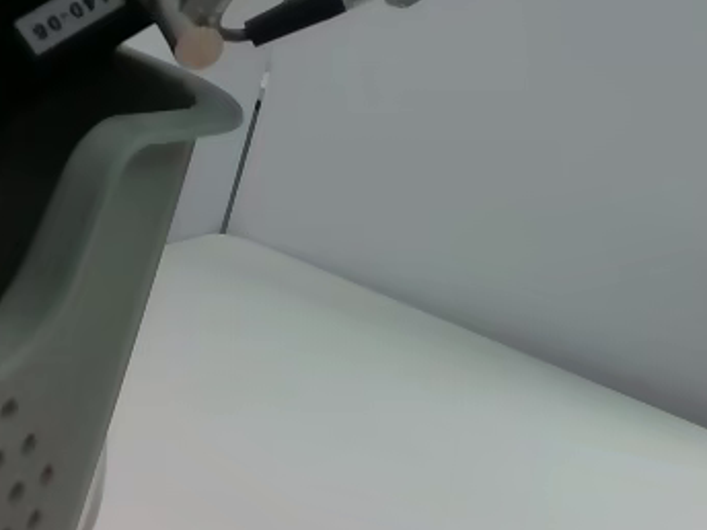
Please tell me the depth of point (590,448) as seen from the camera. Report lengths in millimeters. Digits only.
671

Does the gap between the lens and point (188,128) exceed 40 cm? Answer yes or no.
No.

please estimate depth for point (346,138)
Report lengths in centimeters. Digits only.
82.9

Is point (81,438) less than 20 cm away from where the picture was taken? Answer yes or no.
No.

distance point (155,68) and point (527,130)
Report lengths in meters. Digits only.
0.546

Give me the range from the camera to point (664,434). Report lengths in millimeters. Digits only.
729

